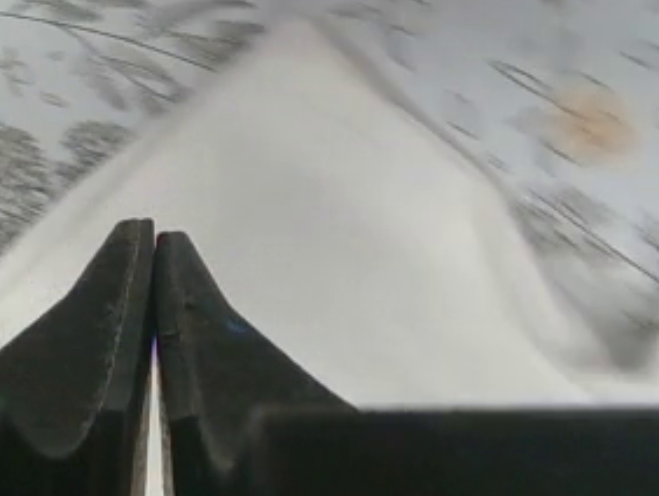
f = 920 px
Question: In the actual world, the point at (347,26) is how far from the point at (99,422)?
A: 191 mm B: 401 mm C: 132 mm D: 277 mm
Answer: C

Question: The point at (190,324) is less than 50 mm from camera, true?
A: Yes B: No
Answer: B

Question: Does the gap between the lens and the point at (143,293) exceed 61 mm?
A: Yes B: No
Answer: A

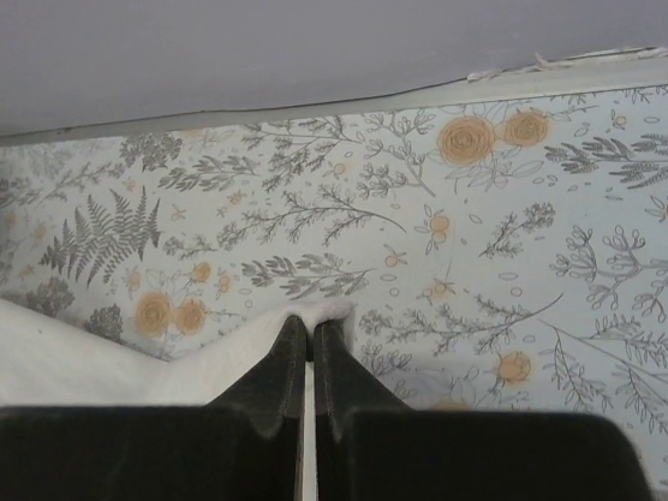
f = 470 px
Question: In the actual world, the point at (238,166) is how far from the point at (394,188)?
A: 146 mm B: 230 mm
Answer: A

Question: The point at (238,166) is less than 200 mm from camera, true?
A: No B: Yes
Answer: A

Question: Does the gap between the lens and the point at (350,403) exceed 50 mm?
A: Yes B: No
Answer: A

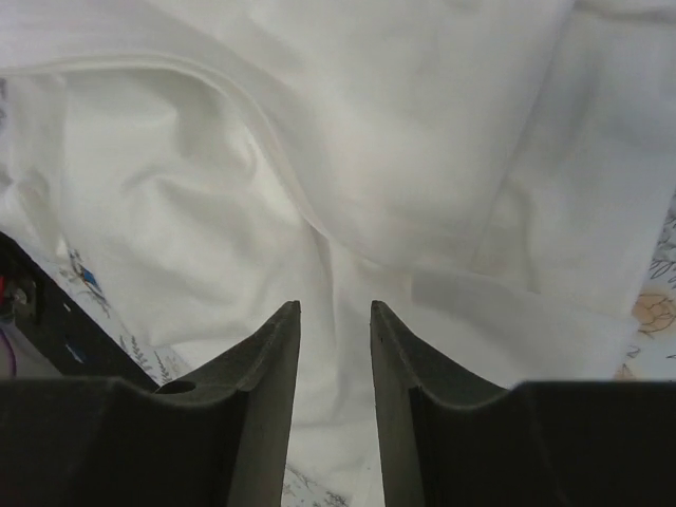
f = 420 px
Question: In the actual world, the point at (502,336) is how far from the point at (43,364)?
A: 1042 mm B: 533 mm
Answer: B

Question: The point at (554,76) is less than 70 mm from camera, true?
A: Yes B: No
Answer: B

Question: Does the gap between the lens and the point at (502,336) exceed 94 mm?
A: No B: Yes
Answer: B

